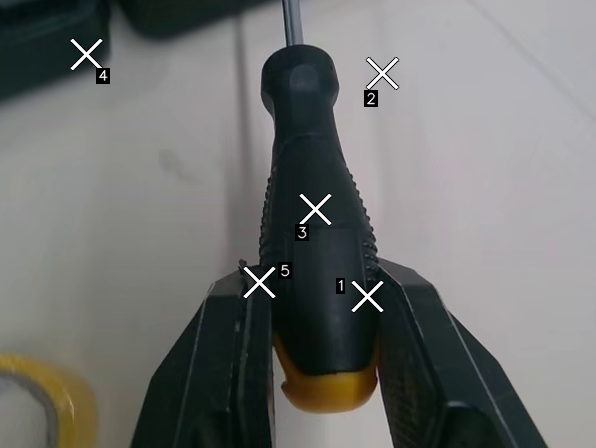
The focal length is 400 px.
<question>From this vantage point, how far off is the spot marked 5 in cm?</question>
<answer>8.0cm</answer>
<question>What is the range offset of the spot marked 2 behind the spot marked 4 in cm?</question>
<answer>3.7cm</answer>
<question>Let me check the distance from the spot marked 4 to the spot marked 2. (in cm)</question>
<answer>13.3cm</answer>
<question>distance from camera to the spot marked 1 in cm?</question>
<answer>8.1cm</answer>
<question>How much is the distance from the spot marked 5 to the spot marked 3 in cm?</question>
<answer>1.9cm</answer>
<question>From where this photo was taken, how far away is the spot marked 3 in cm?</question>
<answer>8.5cm</answer>
